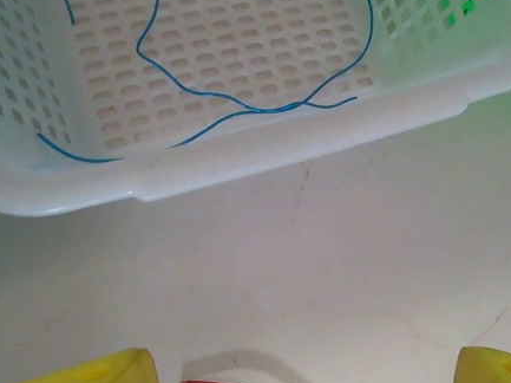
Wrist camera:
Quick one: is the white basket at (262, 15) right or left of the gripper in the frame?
left
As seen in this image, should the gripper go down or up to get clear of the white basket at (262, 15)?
down
